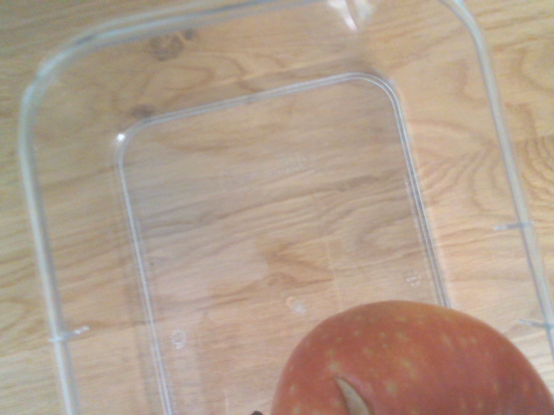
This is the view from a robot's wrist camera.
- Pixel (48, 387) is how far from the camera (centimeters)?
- 29.3 centimeters from the camera.
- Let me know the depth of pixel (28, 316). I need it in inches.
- The depth is 11.7 inches.
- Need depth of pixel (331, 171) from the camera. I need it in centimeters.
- The depth is 29.8 centimeters.
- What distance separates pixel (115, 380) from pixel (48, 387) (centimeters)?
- About 3.8 centimeters.
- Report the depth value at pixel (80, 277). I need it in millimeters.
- Roughly 296 millimeters.
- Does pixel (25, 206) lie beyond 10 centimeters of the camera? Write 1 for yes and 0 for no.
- 1
